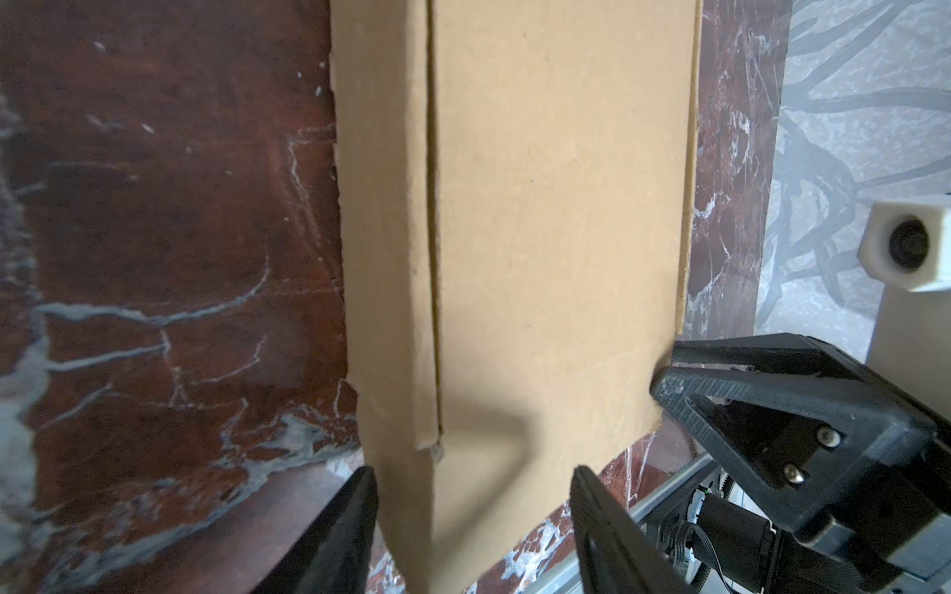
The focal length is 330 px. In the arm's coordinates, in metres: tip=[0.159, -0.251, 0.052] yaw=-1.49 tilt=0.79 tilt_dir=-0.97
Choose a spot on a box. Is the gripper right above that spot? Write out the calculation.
Box: at (556, 206)
Spot straight below the gripper: (471, 488)
Gap right in the image ≈ 0.027 m
Gap up in the image ≈ 0.074 m
Image right, in the arm's axes = (cos(yaw), sin(yaw)) = (cos(-1.49), sin(-1.49)) = (0.081, -0.997)
Image up, in the arm's axes = (-sin(yaw), cos(yaw)) = (0.997, 0.081)
Move = gap right * image right + gap up * image up = 0.027 * (0.081, -0.997) + 0.074 * (0.997, 0.081) = (0.076, -0.021) m
New position = tip + move = (0.159, -0.251) + (0.076, -0.021) = (0.235, -0.272) m
Distance to move = sqrt(0.076^2 + (-0.021)^2) = 0.079 m
Lined up (within 0.02 m)? 0.079 >= 0.02, so no
